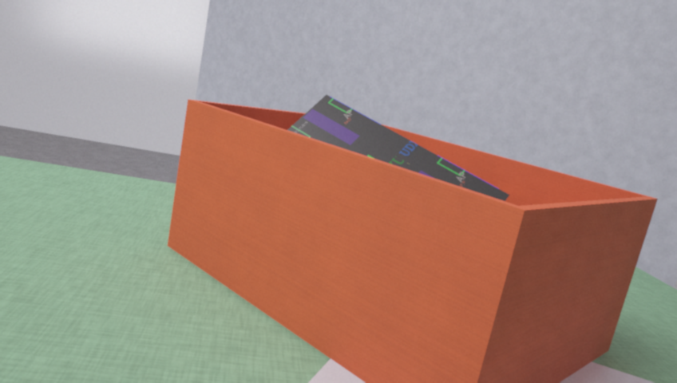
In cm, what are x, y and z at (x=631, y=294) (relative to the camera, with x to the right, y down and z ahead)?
(43.6, 15.2, 83.4)

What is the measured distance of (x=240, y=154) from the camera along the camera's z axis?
1.795 feet

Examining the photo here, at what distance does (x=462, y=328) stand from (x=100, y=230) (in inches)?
18.09

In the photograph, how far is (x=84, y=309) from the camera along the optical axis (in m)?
0.470

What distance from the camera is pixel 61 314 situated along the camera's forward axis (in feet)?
1.488

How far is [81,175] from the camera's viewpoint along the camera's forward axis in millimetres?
871

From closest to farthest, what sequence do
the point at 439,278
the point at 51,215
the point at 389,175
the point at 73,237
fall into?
the point at 439,278, the point at 389,175, the point at 73,237, the point at 51,215

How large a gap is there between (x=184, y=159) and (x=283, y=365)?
0.904 ft

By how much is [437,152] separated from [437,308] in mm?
372

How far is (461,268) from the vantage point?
37.9 cm

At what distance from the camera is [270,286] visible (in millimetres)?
519

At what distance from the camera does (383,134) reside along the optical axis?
2.061 feet

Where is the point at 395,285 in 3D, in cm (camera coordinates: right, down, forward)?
(4.3, 7.0, 41.8)

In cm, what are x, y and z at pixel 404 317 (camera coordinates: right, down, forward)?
(4.9, 9.3, 41.3)

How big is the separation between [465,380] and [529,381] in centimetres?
9.8

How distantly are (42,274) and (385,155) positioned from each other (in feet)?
1.167

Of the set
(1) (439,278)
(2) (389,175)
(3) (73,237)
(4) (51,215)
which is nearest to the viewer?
(1) (439,278)

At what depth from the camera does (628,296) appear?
818 mm

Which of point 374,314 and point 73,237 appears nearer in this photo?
point 374,314

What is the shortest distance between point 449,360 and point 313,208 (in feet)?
0.551

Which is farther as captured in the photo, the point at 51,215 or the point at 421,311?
the point at 51,215

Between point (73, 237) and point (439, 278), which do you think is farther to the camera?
point (73, 237)

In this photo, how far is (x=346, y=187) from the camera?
1.479 ft
